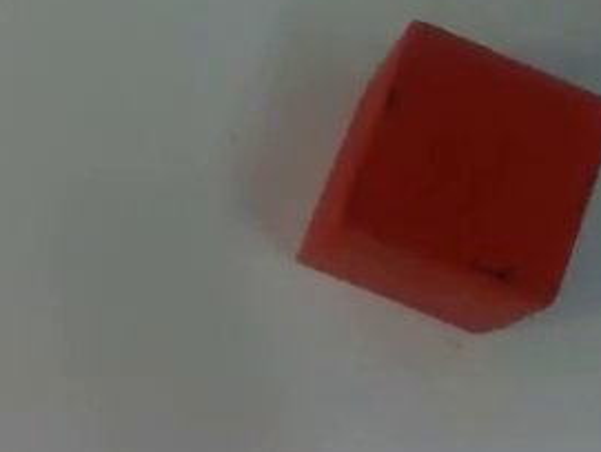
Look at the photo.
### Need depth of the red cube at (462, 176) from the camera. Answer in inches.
11 inches

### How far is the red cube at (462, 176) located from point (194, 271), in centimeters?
7 centimeters

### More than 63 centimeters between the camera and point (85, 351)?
nope

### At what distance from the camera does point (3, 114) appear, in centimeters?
32 centimeters

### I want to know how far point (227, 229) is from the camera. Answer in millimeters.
319 millimeters

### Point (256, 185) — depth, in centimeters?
32 centimeters

